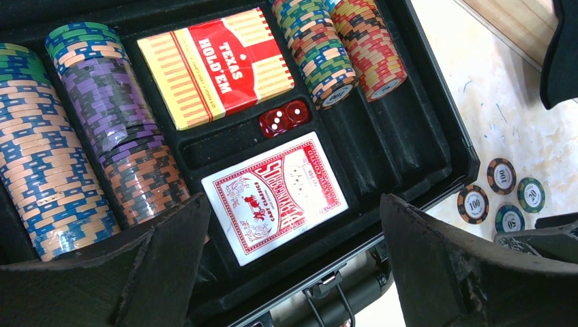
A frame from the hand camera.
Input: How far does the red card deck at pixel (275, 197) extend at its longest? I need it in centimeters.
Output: 9.0 centimeters
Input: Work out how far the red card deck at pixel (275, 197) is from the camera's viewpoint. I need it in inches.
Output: 8.3 inches
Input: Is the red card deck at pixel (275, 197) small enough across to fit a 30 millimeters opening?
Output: No
